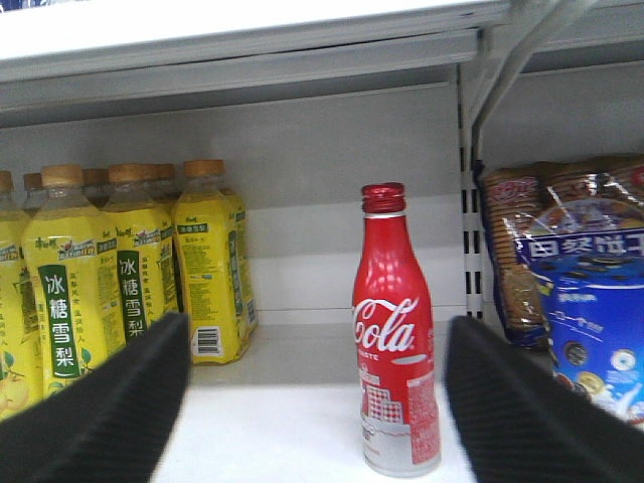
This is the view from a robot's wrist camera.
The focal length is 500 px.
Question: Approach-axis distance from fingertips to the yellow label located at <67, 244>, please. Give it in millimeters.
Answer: ~261 millimeters

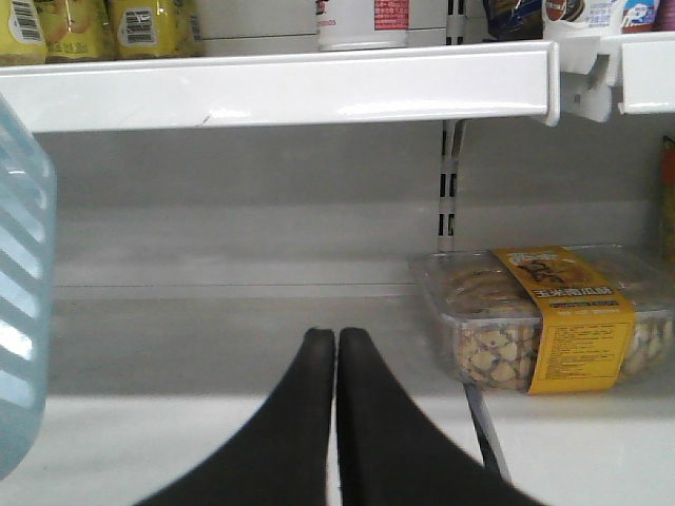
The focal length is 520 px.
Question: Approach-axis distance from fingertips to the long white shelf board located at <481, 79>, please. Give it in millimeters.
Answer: ~140 millimeters

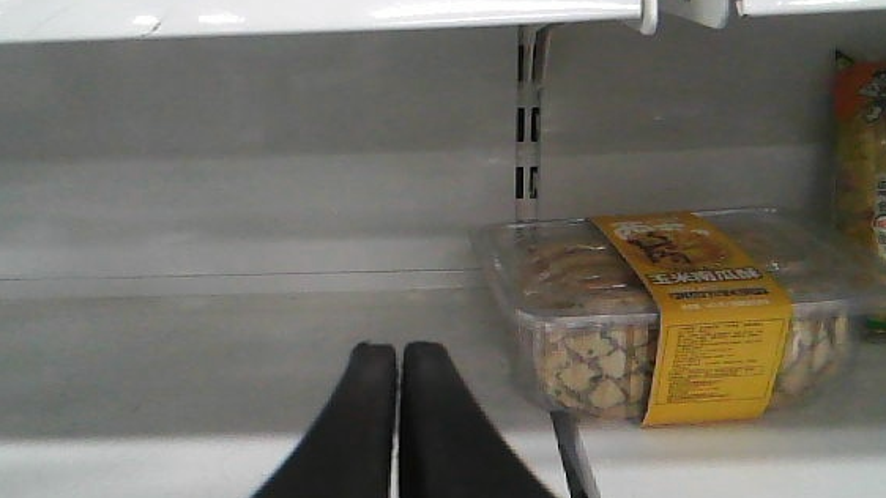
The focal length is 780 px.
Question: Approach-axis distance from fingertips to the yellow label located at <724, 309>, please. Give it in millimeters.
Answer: ~278 millimeters

